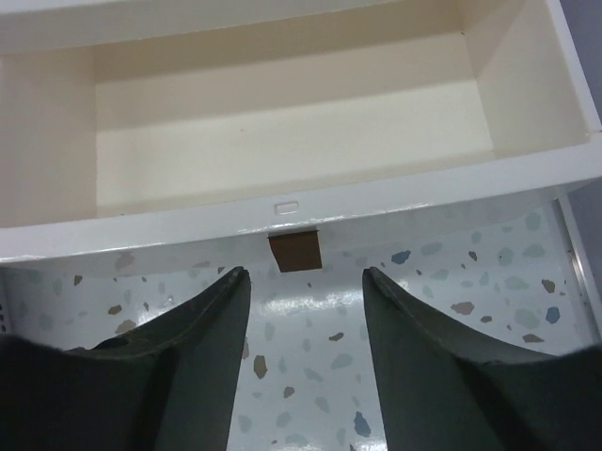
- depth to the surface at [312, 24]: 0.218 meters
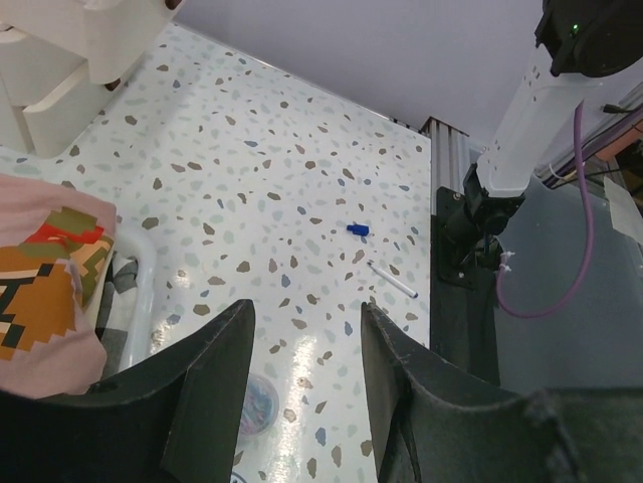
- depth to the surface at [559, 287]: 0.707 meters
